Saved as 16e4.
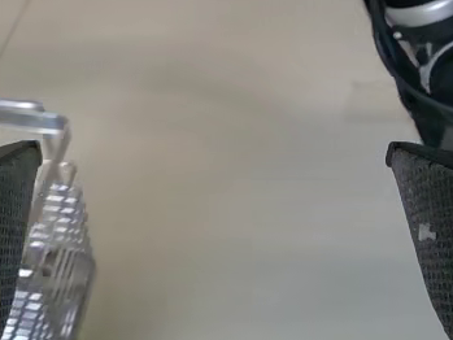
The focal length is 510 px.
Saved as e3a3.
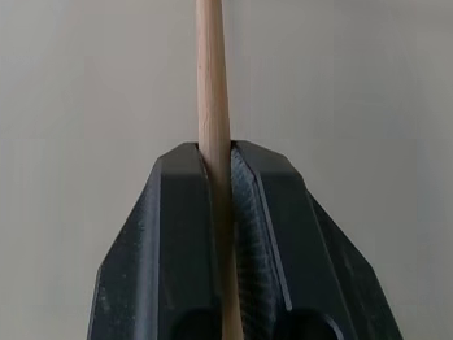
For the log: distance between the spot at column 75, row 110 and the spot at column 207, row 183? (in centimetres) roughly 8.3 centimetres
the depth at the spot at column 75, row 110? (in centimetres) roughly 14.5 centimetres
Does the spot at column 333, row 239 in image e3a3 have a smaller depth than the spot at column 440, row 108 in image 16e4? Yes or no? yes
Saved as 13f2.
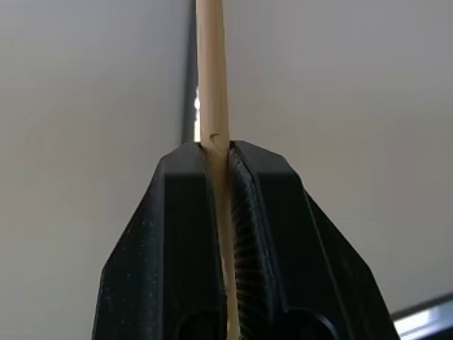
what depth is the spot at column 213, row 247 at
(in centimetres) roughly 6.8 centimetres
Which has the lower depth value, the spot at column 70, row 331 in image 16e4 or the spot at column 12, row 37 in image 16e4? the spot at column 70, row 331 in image 16e4
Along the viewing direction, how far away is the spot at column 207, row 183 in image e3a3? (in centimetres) roughly 7.5 centimetres
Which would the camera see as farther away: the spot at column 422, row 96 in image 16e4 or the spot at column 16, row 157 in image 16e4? the spot at column 422, row 96 in image 16e4
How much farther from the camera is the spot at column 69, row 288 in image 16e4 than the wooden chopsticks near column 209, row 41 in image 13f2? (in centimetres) 19.8 centimetres
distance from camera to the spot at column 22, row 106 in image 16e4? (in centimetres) roughly 23.0 centimetres
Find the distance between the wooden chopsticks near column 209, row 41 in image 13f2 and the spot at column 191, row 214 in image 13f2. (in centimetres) roughly 4.8 centimetres
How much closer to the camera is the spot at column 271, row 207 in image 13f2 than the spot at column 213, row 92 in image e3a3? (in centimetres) 2.7 centimetres
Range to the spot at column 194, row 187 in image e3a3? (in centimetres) roughly 7.4 centimetres
